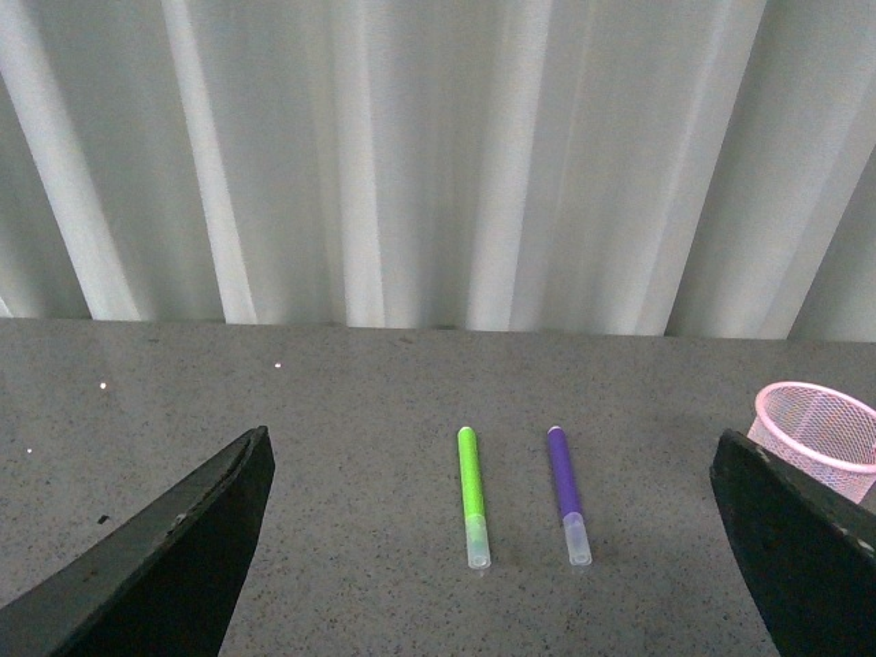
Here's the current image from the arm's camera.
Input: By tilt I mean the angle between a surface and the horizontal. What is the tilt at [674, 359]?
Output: 0°
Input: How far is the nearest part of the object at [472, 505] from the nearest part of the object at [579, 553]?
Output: 6 centimetres
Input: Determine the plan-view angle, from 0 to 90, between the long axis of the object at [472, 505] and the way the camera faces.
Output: 3°
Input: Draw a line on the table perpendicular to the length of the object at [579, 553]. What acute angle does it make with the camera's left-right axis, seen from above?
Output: 1°
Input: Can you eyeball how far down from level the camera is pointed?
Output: 30°
